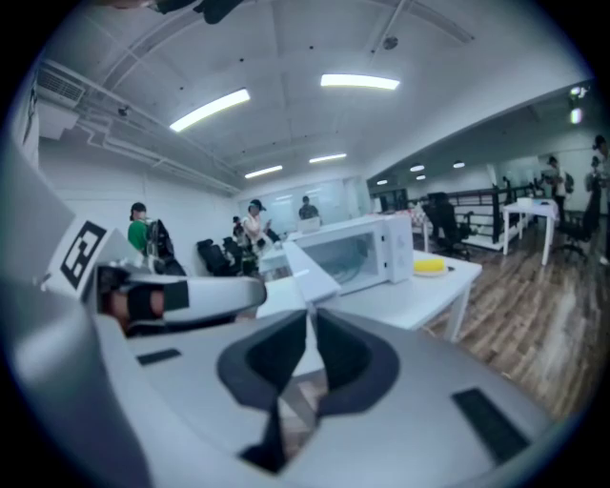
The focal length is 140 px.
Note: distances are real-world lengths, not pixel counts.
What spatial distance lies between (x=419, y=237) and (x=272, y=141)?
17.625 ft

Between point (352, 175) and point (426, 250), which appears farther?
point (352, 175)

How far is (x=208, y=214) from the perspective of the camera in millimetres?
3796

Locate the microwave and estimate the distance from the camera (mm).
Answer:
(367, 253), 575 mm

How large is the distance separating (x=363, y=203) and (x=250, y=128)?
488.0 centimetres

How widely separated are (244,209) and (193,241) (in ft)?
8.924

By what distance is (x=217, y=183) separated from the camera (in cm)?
381.3

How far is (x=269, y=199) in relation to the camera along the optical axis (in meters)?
5.432

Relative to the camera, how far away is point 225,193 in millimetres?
4990

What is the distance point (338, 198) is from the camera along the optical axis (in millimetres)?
5662

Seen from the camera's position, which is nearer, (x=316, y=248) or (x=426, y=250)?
(x=316, y=248)

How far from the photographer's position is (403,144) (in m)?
2.956

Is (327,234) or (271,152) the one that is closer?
(327,234)

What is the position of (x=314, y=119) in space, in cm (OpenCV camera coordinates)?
(16.8, -349.2, 341.3)

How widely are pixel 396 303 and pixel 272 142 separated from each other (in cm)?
536.2

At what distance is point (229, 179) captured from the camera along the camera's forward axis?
483.5cm

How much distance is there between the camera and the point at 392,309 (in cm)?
37.4

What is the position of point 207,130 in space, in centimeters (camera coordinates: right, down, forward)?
(-249.4, -274.1, 258.5)
